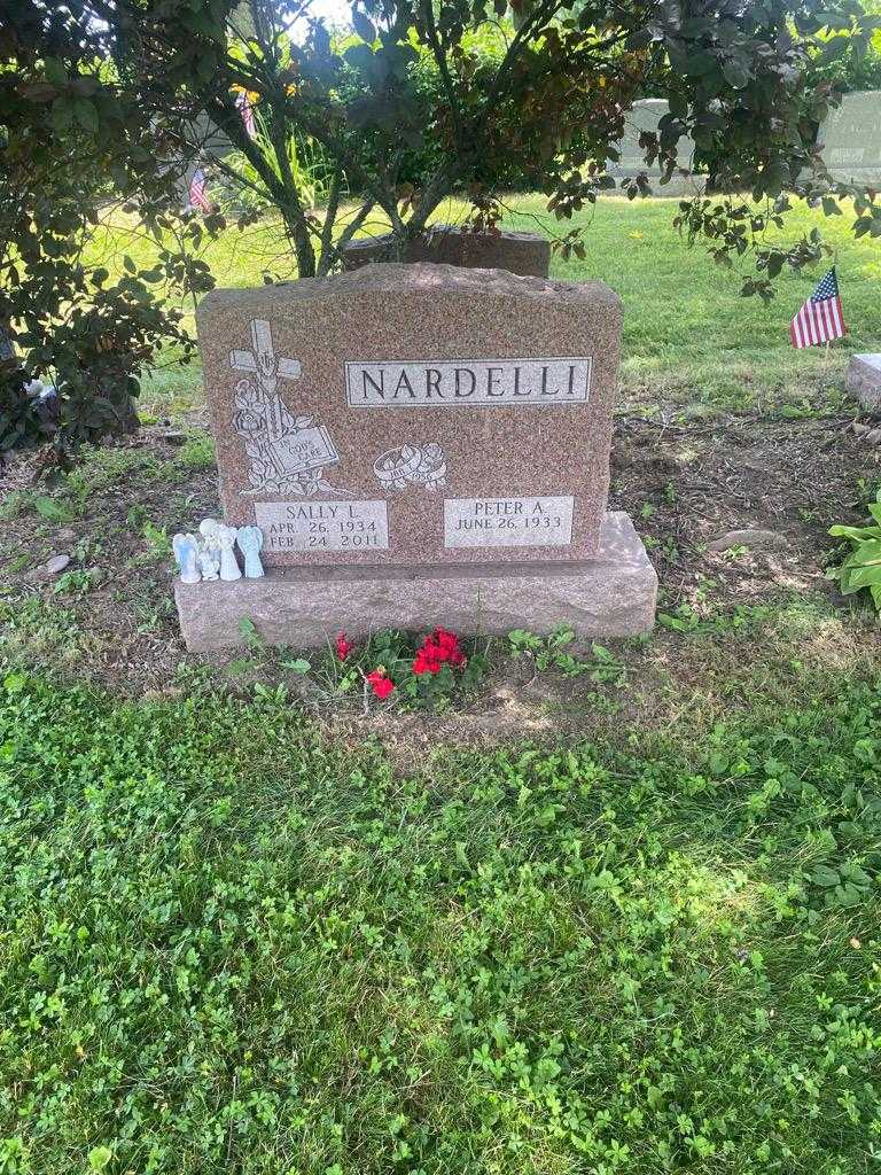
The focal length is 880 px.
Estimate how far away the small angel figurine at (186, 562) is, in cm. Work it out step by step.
Edges: (185, 534), (190, 584)
Actual size ≈ 18.8 cm
Size in pixels = √((190 − 185)² + (584 − 534)²) = 50 px
Distance = focal length × actual size ÷ size in pixels = 880 × 18.8 ÷ 50 = 330.9 cm
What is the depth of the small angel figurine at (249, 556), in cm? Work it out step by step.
Edges: (249, 525), (251, 580)
Actual size ≈ 20.4 cm
Size in pixels = √((251 − 249)² + (580 − 525)²) = 55 px
Distance = focal length × actual size ÷ size in pixels = 880 × 20.4 ÷ 55 = 326.4 cm
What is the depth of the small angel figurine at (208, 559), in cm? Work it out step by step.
Edges: (201, 529), (203, 580)
Actual size ≈ 18.8 cm
Size in pixels = √((203 − 201)² + (580 − 529)²) = 51 px
Distance = focal length × actual size ÷ size in pixels = 880 × 18.8 ÷ 51 = 324.4 cm
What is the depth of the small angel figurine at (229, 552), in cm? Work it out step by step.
Edges: (223, 523), (230, 582)
Actual size ≈ 22.0 cm
Size in pixels = √((230 − 223)² + (582 − 523)²) = 59 px
Distance = focal length × actual size ÷ size in pixels = 880 × 22.0 ÷ 59 = 328.1 cm
